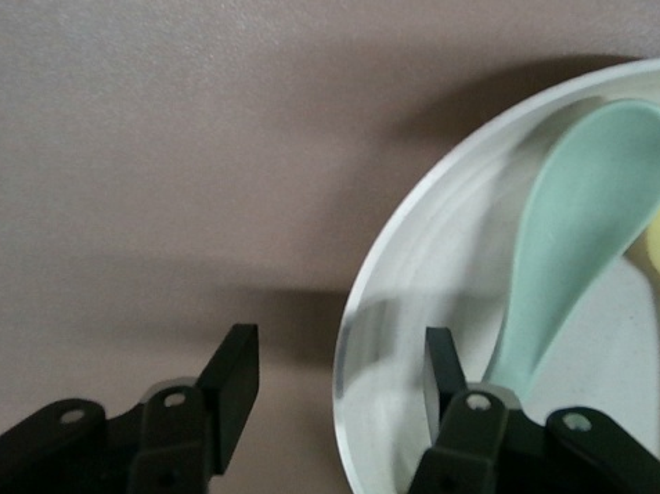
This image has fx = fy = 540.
How wide is the spoon at pixel (601, 186) where the fingers would close on it, in centimeters? No need to be exact. Number only. Answer: 3
From end to end, how long is the spoon at pixel (601, 186), in centimeters? No need to be exact. Number only. Answer: 9
Give me the depth of the plate at pixel (435, 269). Answer in centimeters. No need to be exact. Number only. Answer: 18
